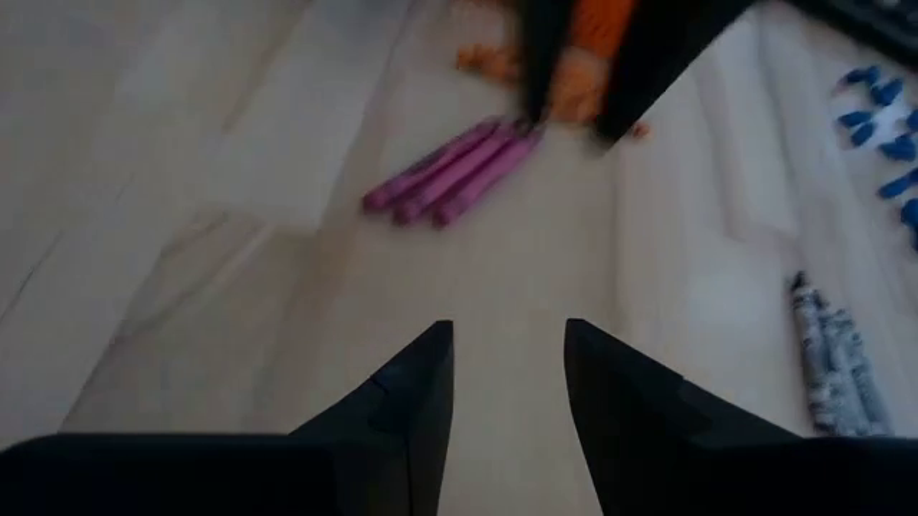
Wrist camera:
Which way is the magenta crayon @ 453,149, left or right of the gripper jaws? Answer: Left
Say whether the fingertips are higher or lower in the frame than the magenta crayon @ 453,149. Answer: Lower
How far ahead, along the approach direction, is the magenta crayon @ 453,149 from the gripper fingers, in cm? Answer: 12.6 cm
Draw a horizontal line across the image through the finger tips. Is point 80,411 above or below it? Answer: Below
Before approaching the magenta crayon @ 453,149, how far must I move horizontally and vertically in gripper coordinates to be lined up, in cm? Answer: Left: 1.5 cm, up: 2.7 cm
